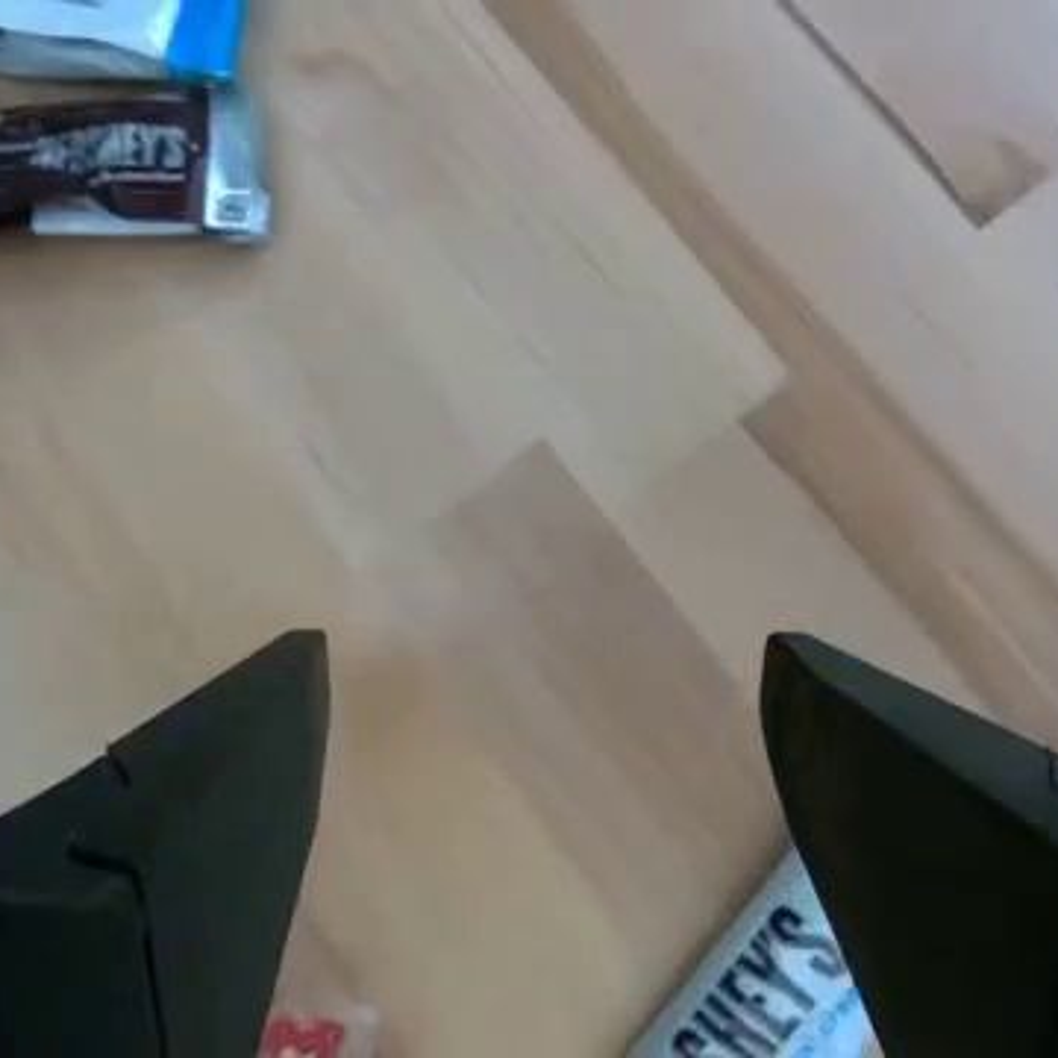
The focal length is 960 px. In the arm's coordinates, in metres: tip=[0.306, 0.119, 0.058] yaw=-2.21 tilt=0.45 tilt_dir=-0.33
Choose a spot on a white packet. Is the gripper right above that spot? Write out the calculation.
White packet: pixel (750, 985)
Spot straight below the gripper: (593, 650)
Gap right in the image ≈ 0.026 m
Gap up in the image ≈ -0.055 m
Image right, in the arm's axes = (cos(yaw), sin(yaw)) = (cos(-2.21), sin(-2.21)) = (-0.597, -0.803)
Image up, in the arm's axes = (-sin(yaw), cos(yaw)) = (0.803, -0.597)
Move = gap right × image right + gap up × image up = 0.026 × (-0.597, -0.803) + (-0.055) × (0.803, -0.597) = (-0.060, 0.012) m
New position = tip + move = (0.306, 0.119) + (-0.060, 0.012) = (0.246, 0.131) m
Length of the move = √((-0.060)² + 0.012²) = 0.061 m
Lined up (within 0.02 m)? 0.061 ≥ 0.02, so no
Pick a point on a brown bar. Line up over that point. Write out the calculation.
Brown bar: pixel (63, 177)
Spot straight below the gripper: (593, 650)
Gap right in the image ≈ -0.099 m
Gap up in the image ≈ 0.087 m
Image right, in the arm's axes = (cos(yaw), sin(yaw)) = (cos(-2.21), sin(-2.21)) = (-0.597, -0.803)
Image up, in the arm's axes = (-sin(yaw), cos(yaw)) = (0.803, -0.597)
Move = gap right × image right + gap up × image up = -0.099 × (-0.597, -0.803) + 0.087 × (0.803, -0.597) = (0.129, 0.028) m
New position = tip + move = (0.306, 0.119) + (0.129, 0.028) = (0.435, 0.147) m
Length of the move = √(0.129² + 0.028²) = 0.132 m
Already lined up (within 0.02 m)? 0.132 ≥ 0.02, so no
